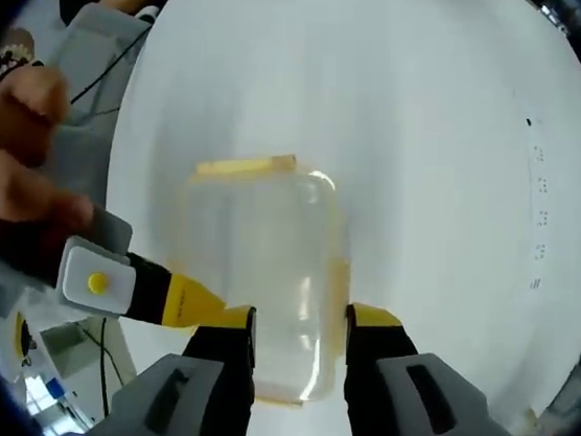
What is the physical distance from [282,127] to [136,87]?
0.248 m

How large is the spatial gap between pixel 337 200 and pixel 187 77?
225mm

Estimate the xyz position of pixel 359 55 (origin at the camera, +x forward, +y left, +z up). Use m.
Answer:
(0.172, -0.070, 0.164)

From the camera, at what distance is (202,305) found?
0.331 ft

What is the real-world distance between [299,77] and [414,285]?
8.85 inches

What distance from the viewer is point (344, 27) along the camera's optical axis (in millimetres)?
172

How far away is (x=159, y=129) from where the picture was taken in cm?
21.4

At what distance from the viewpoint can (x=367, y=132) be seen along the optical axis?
0.176 meters

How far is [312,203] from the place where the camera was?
182mm

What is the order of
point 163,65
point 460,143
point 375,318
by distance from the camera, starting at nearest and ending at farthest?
point 375,318
point 460,143
point 163,65

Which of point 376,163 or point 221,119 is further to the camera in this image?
point 221,119

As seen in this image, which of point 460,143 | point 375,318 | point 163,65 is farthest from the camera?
point 163,65

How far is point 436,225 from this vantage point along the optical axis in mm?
168

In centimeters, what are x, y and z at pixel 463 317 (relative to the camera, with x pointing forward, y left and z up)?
(16.2, -18.0, -10.7)

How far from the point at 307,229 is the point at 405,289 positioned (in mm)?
106

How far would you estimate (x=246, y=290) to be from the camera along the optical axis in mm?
193

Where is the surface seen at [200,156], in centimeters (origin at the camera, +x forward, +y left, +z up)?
(20.4, 9.2, 6.1)

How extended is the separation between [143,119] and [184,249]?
0.585 feet

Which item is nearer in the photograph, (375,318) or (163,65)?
(375,318)

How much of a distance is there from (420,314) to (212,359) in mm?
190

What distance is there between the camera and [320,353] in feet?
0.603

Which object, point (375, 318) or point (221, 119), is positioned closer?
point (375, 318)

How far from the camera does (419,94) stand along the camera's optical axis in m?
0.164
